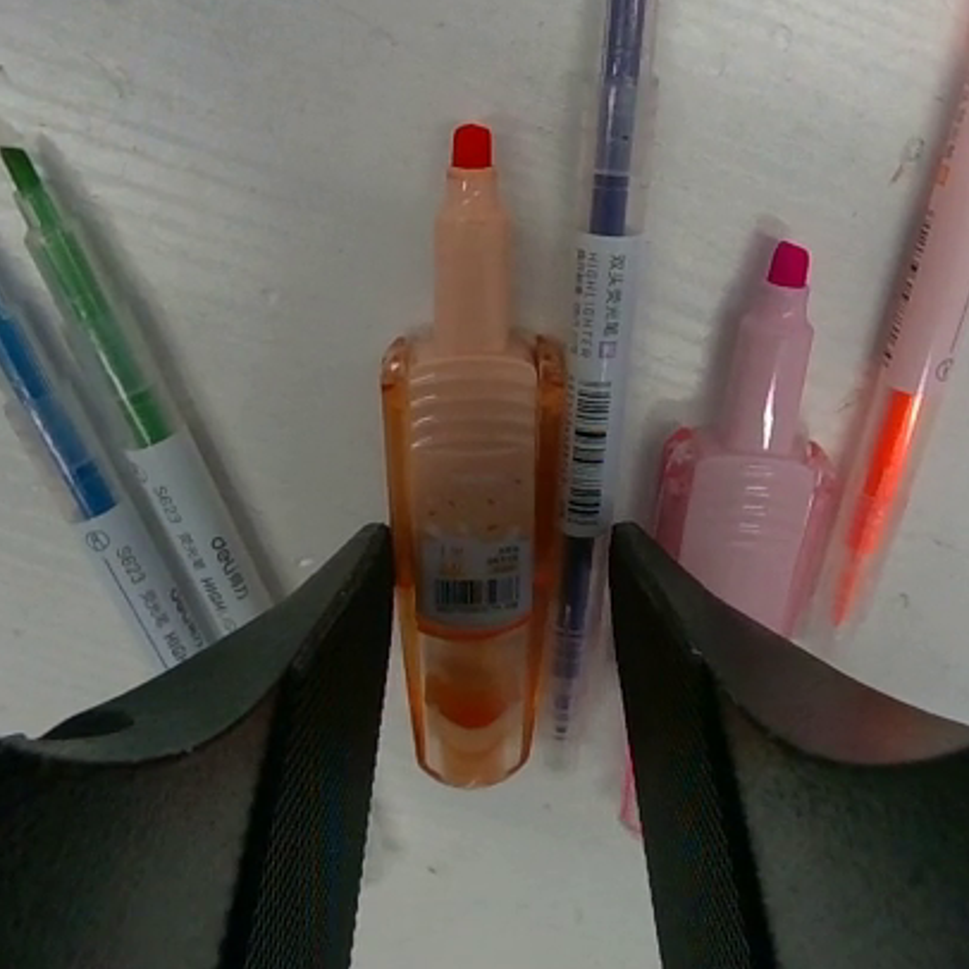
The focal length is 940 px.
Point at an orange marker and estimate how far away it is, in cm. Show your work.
Position in the image: (468, 521)
Edge pixels: (385, 454), (564, 454)
Size in the image = 564 - 385 = 179 px
Physical size ≈ 2.7 cm
Distance from the camera = focal length × physical size / size in the image = 940 × 2.7 / 179 = 14.2 cm
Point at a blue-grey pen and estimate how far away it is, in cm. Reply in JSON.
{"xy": [605, 187], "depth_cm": 13.2}
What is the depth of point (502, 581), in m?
0.143
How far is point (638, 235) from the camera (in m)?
0.135
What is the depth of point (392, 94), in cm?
12.8
